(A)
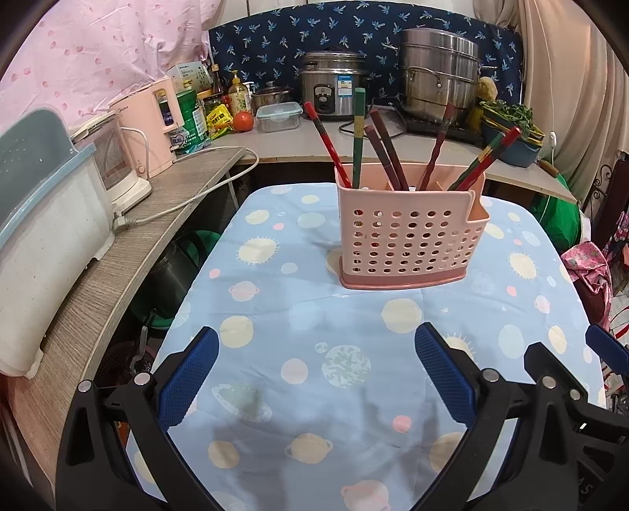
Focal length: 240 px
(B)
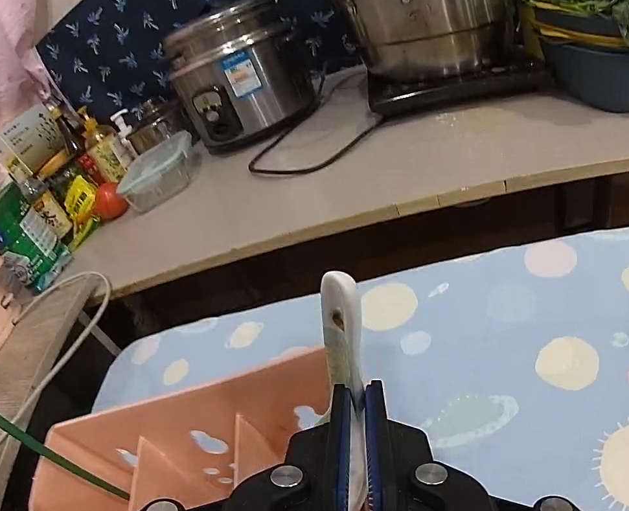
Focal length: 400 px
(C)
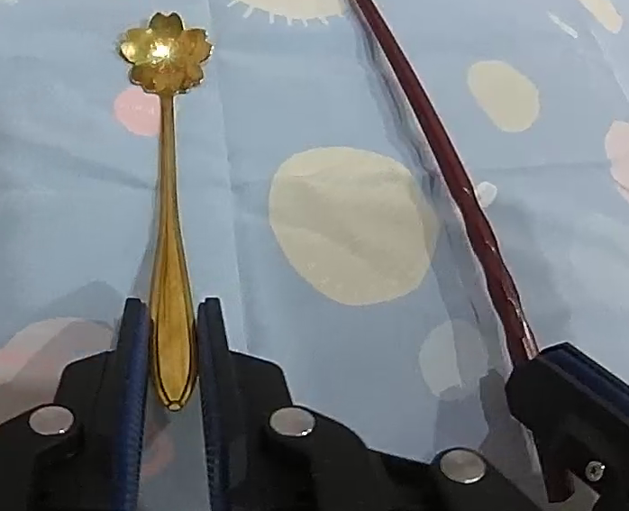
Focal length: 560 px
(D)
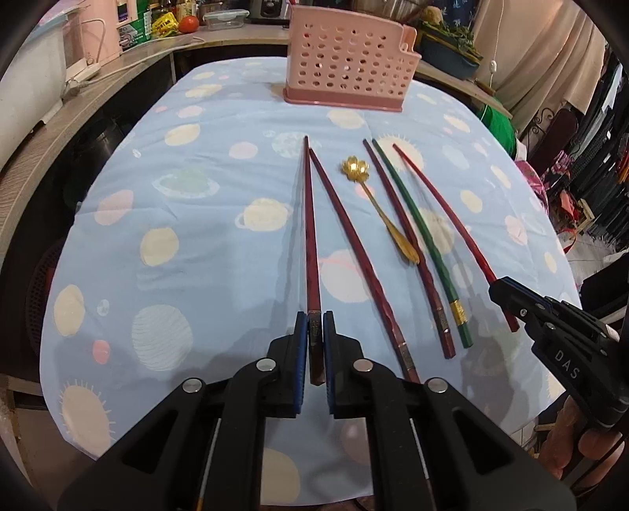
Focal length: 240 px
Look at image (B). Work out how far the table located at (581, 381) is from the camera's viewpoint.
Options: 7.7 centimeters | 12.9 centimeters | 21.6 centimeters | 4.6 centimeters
21.6 centimeters
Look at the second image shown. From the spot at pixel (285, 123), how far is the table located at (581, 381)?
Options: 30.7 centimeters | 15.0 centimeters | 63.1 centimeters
63.1 centimeters
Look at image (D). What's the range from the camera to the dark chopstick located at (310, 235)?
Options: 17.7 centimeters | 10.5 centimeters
17.7 centimeters
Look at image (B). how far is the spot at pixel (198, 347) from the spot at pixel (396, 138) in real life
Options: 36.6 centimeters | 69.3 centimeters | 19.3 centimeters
36.6 centimeters
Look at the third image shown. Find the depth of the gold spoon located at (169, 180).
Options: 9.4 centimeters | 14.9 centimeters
14.9 centimeters
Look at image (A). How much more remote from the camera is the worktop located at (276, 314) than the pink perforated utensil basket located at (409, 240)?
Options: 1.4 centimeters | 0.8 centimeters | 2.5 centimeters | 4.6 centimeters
4.6 centimeters
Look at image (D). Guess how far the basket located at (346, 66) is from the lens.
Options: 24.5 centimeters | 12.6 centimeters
24.5 centimeters
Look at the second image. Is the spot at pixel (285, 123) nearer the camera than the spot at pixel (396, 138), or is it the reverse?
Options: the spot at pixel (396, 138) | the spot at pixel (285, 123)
the spot at pixel (396, 138)
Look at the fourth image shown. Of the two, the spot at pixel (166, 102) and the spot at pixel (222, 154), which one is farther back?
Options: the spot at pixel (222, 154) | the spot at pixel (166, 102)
the spot at pixel (166, 102)
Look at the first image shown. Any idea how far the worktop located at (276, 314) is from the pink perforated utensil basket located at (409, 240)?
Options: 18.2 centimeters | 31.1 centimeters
18.2 centimeters
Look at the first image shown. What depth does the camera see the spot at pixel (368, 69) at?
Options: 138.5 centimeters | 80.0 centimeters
80.0 centimeters
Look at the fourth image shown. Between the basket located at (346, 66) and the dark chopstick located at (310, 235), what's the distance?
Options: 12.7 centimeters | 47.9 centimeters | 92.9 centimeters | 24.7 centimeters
24.7 centimeters
